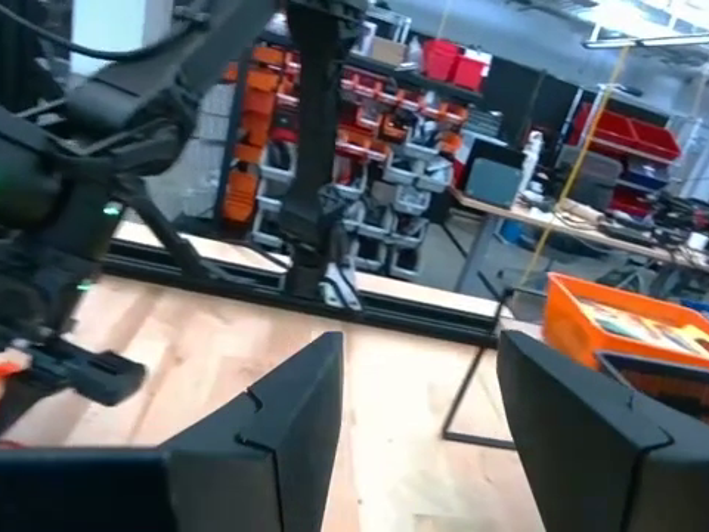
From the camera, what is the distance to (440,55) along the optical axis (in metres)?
2.09

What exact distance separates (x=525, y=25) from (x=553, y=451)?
539.1cm

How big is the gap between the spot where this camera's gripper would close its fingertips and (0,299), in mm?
283

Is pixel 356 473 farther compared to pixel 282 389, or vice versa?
pixel 356 473

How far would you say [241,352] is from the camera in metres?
0.54

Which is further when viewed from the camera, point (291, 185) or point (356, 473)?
point (291, 185)

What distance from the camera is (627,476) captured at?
0.06m

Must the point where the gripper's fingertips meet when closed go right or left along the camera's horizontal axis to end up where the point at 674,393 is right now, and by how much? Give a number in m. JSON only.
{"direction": "right", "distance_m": 0.199}

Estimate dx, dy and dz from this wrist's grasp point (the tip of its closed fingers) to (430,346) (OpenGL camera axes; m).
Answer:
(0.092, -0.093, -0.557)

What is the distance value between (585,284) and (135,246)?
22.23 inches

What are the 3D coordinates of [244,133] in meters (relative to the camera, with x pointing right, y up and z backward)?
(-0.580, 0.699, -2.559)

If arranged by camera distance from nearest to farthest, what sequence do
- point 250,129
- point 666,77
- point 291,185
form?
point 291,185
point 250,129
point 666,77

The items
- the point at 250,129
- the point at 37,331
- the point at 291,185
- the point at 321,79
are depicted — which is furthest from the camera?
the point at 250,129

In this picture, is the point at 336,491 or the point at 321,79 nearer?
the point at 336,491

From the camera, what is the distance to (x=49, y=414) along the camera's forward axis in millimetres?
397

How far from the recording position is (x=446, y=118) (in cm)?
216.4

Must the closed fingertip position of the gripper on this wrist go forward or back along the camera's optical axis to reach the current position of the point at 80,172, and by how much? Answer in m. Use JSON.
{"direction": "forward", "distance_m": 0.198}

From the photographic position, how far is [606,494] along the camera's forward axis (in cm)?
6.4

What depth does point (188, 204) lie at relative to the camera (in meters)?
2.80

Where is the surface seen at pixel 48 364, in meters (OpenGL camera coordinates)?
(-0.207, -0.067, -0.330)

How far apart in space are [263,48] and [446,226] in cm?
244.8

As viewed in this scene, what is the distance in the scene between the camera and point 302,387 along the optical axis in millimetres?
75

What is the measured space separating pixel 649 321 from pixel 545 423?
37.9 centimetres

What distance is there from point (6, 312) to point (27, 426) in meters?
0.15

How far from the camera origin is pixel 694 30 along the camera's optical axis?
14.126 ft

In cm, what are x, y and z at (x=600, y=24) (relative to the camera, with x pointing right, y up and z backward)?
(239.4, 235.1, -454.7)

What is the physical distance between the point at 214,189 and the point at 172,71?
2.45m
